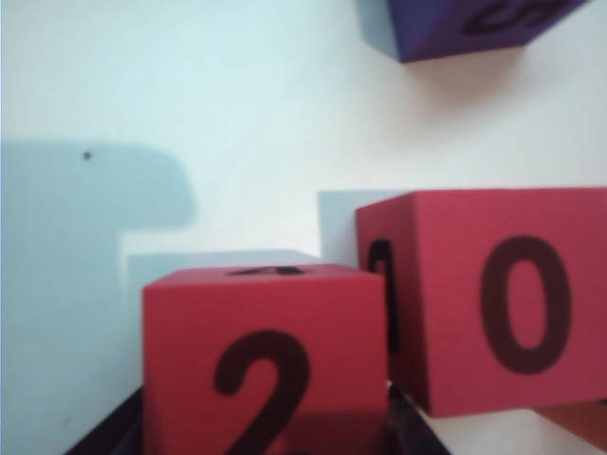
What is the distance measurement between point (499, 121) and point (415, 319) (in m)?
0.092

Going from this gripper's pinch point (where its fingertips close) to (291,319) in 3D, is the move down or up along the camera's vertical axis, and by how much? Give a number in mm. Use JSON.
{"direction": "up", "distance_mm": 19}

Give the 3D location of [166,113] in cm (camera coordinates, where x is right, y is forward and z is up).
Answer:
(-4.6, 13.7, 3.7)

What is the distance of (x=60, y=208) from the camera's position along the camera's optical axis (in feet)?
0.429

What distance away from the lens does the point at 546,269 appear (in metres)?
0.101

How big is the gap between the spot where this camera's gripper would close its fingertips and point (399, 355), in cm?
3.6

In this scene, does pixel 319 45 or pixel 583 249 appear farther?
pixel 319 45

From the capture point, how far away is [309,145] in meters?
0.144

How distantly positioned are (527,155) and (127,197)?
0.139 m

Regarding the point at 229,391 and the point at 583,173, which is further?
the point at 583,173

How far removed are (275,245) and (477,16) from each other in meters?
0.091

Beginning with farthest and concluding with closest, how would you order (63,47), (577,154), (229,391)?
(577,154) → (63,47) → (229,391)

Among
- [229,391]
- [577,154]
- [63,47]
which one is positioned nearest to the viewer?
[229,391]

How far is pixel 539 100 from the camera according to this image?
0.520ft

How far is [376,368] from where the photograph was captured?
0.302 feet

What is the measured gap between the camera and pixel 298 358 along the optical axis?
9.0 cm

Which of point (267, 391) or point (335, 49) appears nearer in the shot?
point (267, 391)

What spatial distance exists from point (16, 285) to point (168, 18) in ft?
0.309

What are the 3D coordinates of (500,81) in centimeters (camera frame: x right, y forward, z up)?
(6.8, 15.6, 5.3)

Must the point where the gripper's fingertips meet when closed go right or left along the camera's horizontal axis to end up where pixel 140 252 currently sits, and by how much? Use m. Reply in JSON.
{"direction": "left", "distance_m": 0.044}

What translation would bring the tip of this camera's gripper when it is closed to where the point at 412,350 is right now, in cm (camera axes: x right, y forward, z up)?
(3.3, 0.8, 0.9)

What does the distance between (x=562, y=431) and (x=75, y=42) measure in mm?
211

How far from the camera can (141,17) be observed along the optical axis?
0.447 ft

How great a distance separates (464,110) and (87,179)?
0.418 feet

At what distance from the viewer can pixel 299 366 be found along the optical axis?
0.090 meters

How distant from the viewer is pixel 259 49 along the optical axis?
0.466 feet

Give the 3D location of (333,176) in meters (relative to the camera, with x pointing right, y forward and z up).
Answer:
(0.007, 0.145, 0.018)
